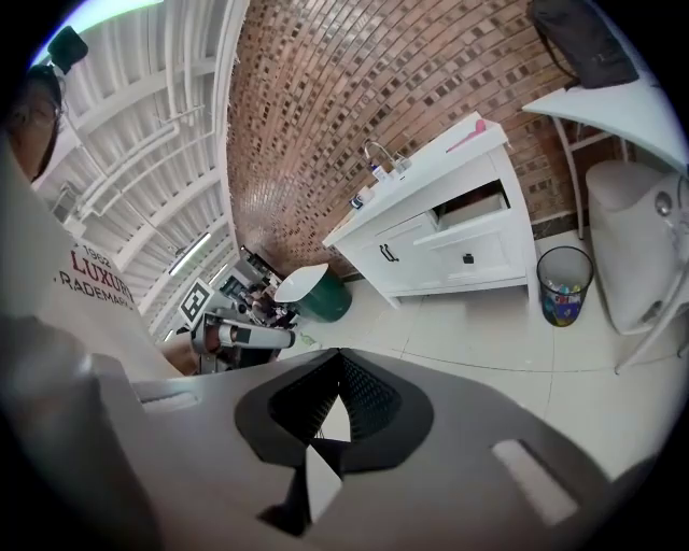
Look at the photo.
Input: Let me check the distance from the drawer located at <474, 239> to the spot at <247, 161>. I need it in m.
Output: Around 2.27m, point to point.
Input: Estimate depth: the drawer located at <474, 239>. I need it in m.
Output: Roughly 0.37m from the viewpoint.
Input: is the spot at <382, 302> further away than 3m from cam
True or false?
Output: false
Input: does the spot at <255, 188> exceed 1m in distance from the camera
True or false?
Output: true
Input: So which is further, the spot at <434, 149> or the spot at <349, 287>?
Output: That's the spot at <349, 287>.
